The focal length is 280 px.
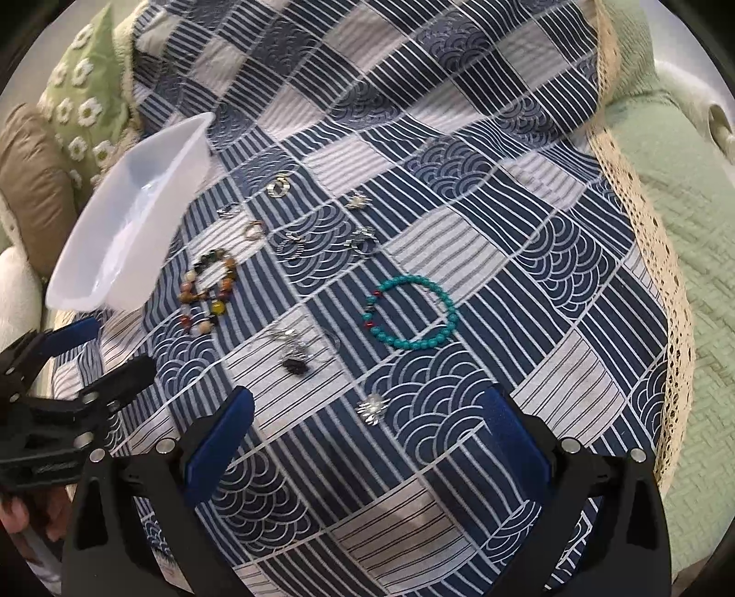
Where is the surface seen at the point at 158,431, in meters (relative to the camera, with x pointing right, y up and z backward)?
(-0.180, -0.110, -0.178)

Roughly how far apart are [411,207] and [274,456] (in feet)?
0.736

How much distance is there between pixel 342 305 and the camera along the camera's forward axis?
205 millimetres

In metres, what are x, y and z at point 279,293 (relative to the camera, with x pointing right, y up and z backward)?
(-0.068, 0.009, -0.215)

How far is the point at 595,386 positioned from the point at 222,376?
0.901ft

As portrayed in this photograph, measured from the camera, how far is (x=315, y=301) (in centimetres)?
20.9

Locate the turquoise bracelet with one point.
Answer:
[410,312]

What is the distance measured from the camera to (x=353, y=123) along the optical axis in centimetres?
30.0

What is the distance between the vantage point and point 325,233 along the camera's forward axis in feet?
0.767

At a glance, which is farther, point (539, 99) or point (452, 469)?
point (539, 99)

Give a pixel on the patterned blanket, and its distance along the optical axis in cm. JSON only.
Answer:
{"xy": [459, 206], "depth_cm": 22.8}

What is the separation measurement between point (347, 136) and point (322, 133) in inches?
1.45

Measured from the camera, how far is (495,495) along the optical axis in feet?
0.434

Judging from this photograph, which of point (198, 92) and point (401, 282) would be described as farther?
point (198, 92)

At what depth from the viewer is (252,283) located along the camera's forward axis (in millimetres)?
221

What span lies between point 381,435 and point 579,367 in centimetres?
14.6

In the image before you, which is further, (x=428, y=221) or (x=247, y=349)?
(x=428, y=221)

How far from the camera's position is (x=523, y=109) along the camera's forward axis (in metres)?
0.243

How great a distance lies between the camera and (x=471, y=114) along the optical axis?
27.4 cm
